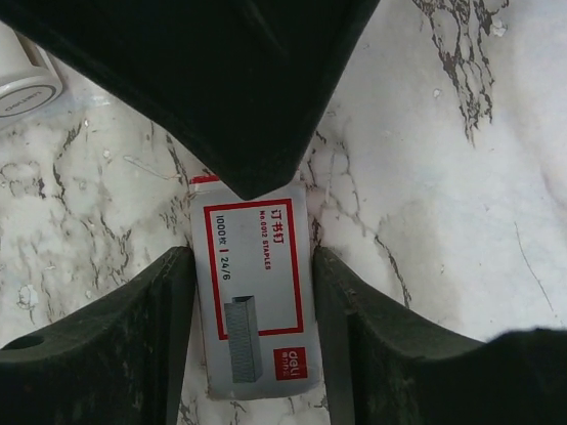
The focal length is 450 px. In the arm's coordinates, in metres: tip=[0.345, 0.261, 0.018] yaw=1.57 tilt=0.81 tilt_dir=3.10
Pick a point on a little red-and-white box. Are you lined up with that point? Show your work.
Little red-and-white box: pixel (255, 300)
Where the gripper would land if it went straight down: (251, 255)
Gap right in the image ~ 0.001 m
Gap up in the image ~ -0.012 m
Image right, in the arm's axes = (cos(yaw), sin(yaw)) = (cos(1.57), sin(1.57)) = (0.001, 1.000)
Image up, in the arm's axes = (-sin(yaw), cos(yaw)) = (-1.000, 0.001)
Move = gap right * image right + gap up * image up = 0.001 * (0.001, 1.000) + (-0.012) * (-1.000, 0.001) = (0.012, 0.001) m
Target = tip + move = (0.345, 0.261) + (0.012, 0.001) = (0.357, 0.262) m
Length of the move = sqrt(0.012**2 + 0.001**2) = 0.012 m
Lined up (within 0.02 m)? 0.012 < 0.02, so yes
